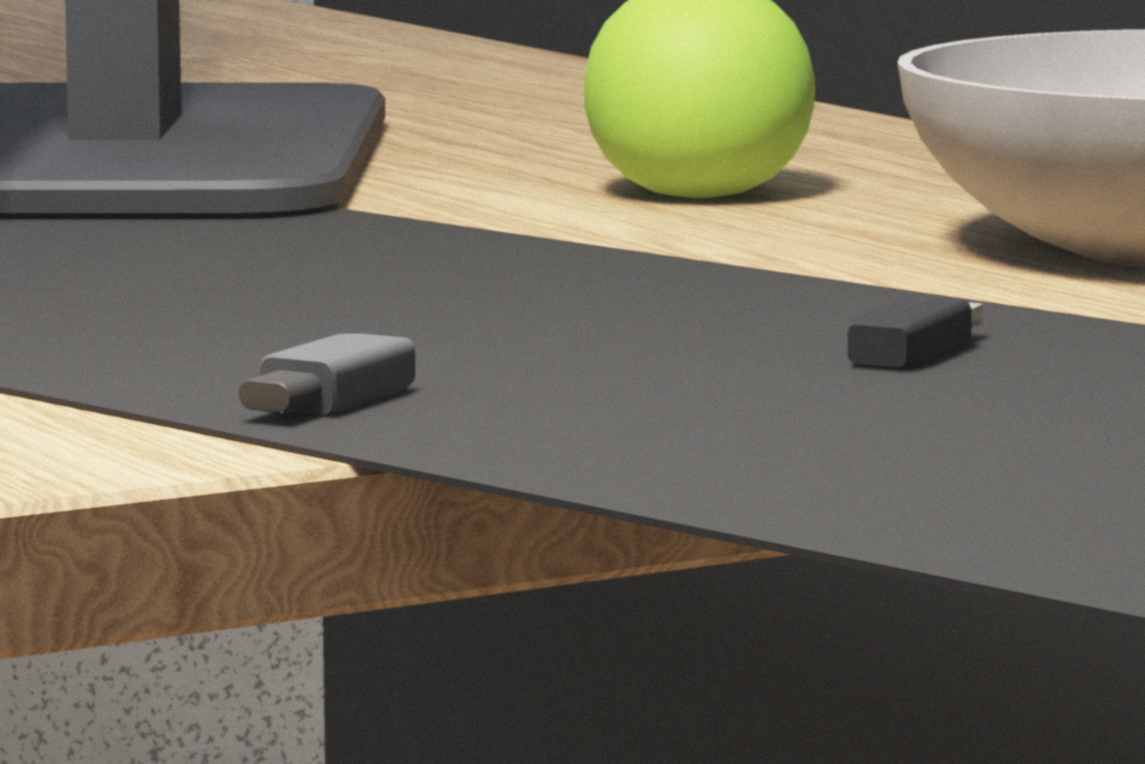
(1) Checking: how far is the spot at pixel (x=822, y=111) from my camera right now?
1: 258.9 cm
2: 134.5 cm
Solution: 2
(2) Depth order question: does the spot at pixel (x=711, y=708) come after the plug @ (x=331, y=375) going away from the camera?
1: Yes
2: No
Solution: 1
(3) what is distance of the spot at pixel (x=321, y=122) to the camera
1: 15.5 cm
2: 30.9 cm
3: 61.7 cm
4: 123.2 cm
Solution: 4
